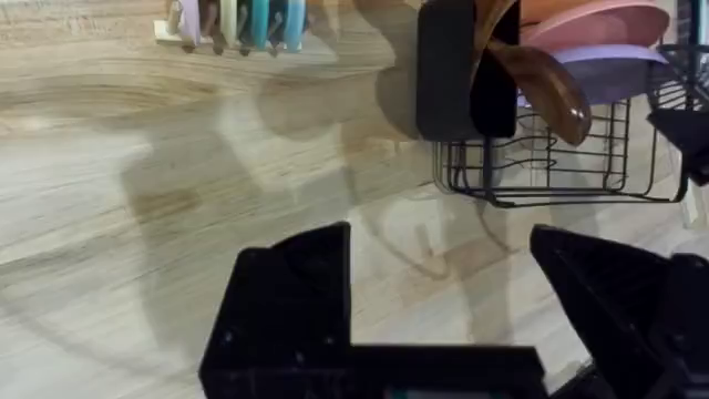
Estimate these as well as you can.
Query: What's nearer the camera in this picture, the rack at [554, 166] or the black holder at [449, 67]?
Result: black holder
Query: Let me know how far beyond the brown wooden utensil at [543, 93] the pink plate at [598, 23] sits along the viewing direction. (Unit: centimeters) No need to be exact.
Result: 17
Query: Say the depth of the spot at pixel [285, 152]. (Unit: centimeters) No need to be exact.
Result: 40
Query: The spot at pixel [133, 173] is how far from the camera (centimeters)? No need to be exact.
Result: 34
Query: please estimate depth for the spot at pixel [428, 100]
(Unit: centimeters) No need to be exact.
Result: 41
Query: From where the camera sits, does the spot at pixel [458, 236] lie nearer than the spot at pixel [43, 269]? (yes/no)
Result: no
